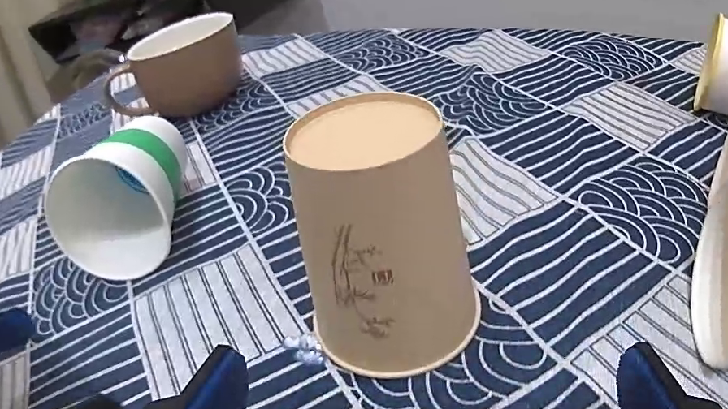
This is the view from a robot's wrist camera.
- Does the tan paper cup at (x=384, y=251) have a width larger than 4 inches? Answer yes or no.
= no
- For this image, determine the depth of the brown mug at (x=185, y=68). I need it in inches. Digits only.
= 13.9
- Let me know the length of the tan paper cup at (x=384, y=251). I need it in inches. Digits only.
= 4.1
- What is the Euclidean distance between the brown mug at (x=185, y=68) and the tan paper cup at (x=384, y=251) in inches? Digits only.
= 11.8
